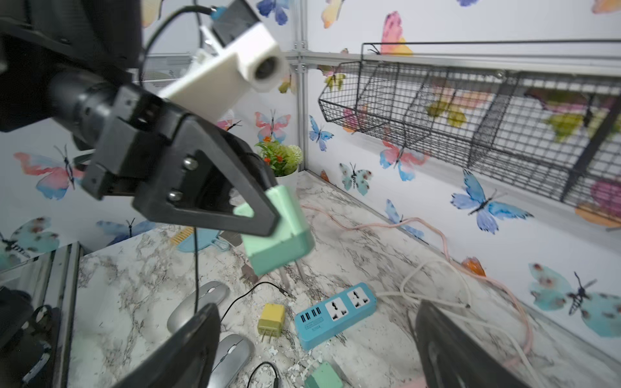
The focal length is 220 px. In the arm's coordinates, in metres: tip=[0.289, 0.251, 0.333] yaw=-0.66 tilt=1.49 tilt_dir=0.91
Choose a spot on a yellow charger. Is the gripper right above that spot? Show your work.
Yellow charger: pixel (270, 325)
Going straight down, the gripper lands: below the picture
Error right in the picture ~ -0.069 m
Error up in the picture ~ 0.160 m
Picture right, in the arm's axes = (cos(yaw), sin(yaw)) = (cos(-0.66), sin(-0.66)) = (0.790, -0.613)
Picture up, in the arm's axes = (-sin(yaw), cos(yaw)) = (0.613, 0.790)
Move = error right * picture right + error up * picture up = -0.069 * (0.790, -0.613) + 0.160 * (0.613, 0.790) = (0.044, 0.169) m
New position = tip + move = (0.289, 0.251) + (0.044, 0.169) = (0.333, 0.420) m
Distance to move = sqrt(0.044**2 + 0.169**2) = 0.175 m
Lined up (within 0.02 m)? 0.175 >= 0.02, so no
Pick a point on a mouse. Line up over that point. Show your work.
Mouse: pixel (212, 291)
Going straight down, the gripper lands: below the picture
Error right in the picture ~ -0.198 m
Error up in the picture ~ 0.224 m
Picture right, in the arm's axes = (cos(yaw), sin(yaw)) = (cos(-0.66), sin(-0.66)) = (0.790, -0.613)
Picture up, in the arm's axes = (-sin(yaw), cos(yaw)) = (0.613, 0.790)
Move = error right * picture right + error up * picture up = -0.198 * (0.790, -0.613) + 0.224 * (0.613, 0.790) = (-0.019, 0.298) m
New position = tip + move = (0.289, 0.251) + (-0.019, 0.298) = (0.270, 0.549) m
Distance to move = sqrt((-0.019)**2 + 0.298**2) = 0.299 m
Lined up to begin with (within 0.02 m)? 0.299 >= 0.02, so no
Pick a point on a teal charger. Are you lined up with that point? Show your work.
Teal charger: pixel (272, 251)
Going straight down, the gripper lands: below the picture
Error right in the picture ~ -0.023 m
Error up in the picture ~ 0.038 m
Picture right, in the arm's axes = (cos(yaw), sin(yaw)) = (cos(-0.66), sin(-0.66)) = (0.790, -0.613)
Picture up, in the arm's axes = (-sin(yaw), cos(yaw)) = (0.613, 0.790)
Move = error right * picture right + error up * picture up = -0.023 * (0.790, -0.613) + 0.038 * (0.613, 0.790) = (0.005, 0.044) m
New position = tip + move = (0.289, 0.251) + (0.005, 0.044) = (0.294, 0.295) m
Distance to move = sqrt(0.005**2 + 0.044**2) = 0.044 m
Lined up (within 0.02 m)? 0.044 >= 0.02, so no
